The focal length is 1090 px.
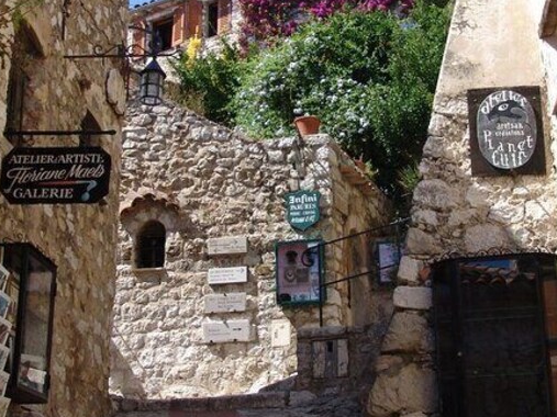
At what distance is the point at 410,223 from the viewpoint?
26.7 feet

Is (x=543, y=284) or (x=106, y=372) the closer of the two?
(x=543, y=284)

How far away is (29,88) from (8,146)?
0.66 m

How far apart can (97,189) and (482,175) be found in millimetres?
3180

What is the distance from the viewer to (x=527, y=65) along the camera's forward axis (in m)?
8.38

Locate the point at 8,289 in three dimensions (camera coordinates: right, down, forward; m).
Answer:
(-1.64, 0.49, 6.62)

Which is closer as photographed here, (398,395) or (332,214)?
(398,395)

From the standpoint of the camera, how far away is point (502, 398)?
7259mm

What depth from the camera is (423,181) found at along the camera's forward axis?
8.21m

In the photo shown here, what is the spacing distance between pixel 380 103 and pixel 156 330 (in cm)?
543

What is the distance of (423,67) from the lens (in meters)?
17.2

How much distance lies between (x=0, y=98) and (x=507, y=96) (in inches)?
158

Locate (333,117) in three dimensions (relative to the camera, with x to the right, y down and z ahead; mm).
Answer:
(878, -1449, 17373)

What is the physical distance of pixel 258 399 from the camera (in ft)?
31.7

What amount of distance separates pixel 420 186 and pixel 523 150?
2.65 ft

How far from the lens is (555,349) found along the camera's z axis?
7313mm

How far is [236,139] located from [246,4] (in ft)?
32.3

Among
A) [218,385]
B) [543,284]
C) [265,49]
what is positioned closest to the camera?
[543,284]

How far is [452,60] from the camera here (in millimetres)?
8558

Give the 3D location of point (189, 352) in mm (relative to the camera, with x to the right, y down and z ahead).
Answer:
(-1091, 1770, 13400)

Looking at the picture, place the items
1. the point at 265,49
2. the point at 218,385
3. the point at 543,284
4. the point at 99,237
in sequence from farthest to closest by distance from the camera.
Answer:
the point at 265,49
the point at 218,385
the point at 99,237
the point at 543,284

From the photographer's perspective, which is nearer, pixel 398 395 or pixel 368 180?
pixel 398 395

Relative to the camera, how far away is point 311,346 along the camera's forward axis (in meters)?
10.2
